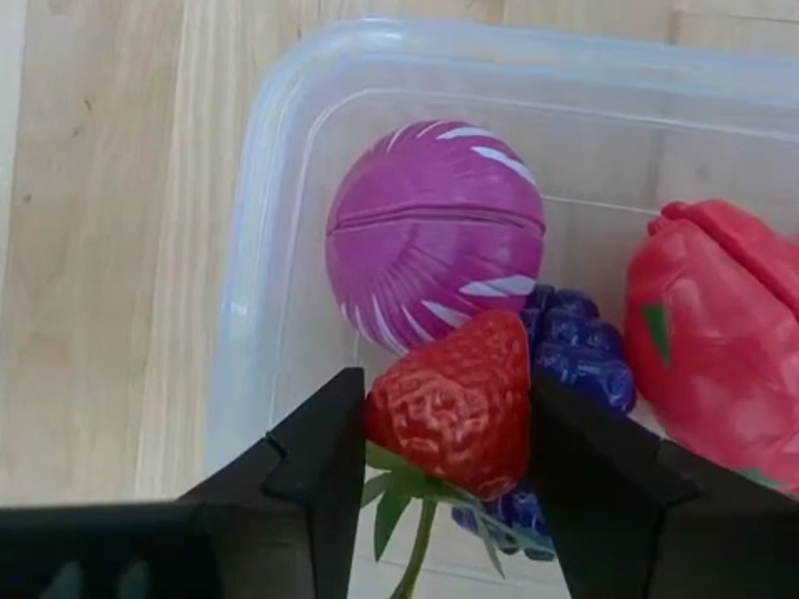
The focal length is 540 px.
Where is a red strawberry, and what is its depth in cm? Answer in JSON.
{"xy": [449, 409], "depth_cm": 8.8}
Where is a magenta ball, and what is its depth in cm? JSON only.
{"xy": [434, 244], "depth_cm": 10.9}
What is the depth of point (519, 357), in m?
0.097
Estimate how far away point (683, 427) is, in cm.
12.3
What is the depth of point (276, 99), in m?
0.158
